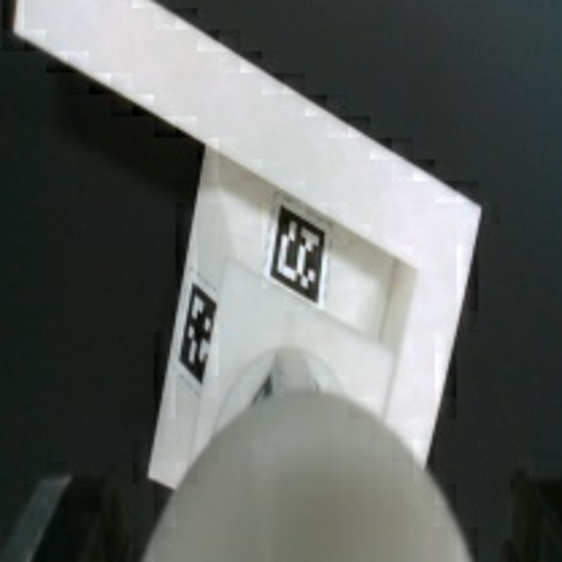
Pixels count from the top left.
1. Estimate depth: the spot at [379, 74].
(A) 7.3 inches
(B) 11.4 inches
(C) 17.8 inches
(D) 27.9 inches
(A) 7.3 inches
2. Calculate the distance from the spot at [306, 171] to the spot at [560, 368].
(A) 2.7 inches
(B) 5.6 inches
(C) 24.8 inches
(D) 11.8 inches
(B) 5.6 inches
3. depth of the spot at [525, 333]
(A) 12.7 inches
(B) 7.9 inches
(B) 7.9 inches
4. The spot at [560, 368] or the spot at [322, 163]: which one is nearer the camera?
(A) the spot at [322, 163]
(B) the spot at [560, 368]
(A) the spot at [322, 163]
